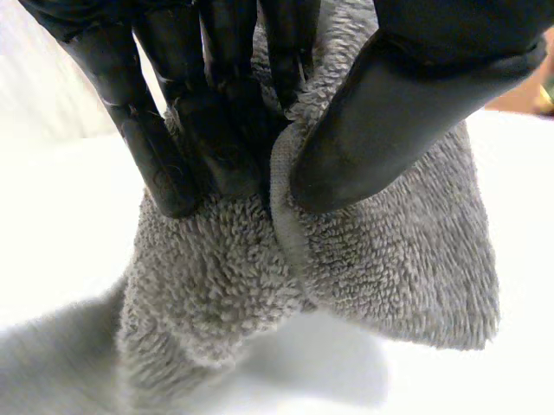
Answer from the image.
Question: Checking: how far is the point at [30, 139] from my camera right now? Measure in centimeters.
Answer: 56.7

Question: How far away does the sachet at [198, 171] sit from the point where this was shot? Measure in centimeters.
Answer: Sachet not visible

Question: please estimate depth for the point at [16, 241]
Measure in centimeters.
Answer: 31.7

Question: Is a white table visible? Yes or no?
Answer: Yes

